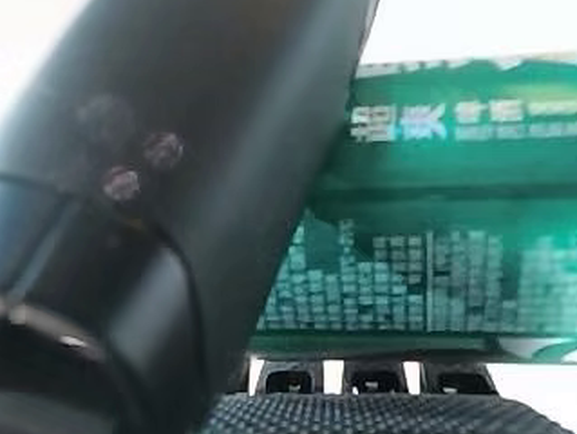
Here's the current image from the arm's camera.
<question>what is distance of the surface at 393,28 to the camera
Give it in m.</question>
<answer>~0.274m</answer>
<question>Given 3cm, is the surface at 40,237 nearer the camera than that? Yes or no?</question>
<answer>no</answer>
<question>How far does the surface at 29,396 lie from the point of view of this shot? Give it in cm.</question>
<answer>~5.4cm</answer>
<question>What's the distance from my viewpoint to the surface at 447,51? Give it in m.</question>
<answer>~0.275m</answer>
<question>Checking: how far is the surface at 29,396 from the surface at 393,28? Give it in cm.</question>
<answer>~25.8cm</answer>
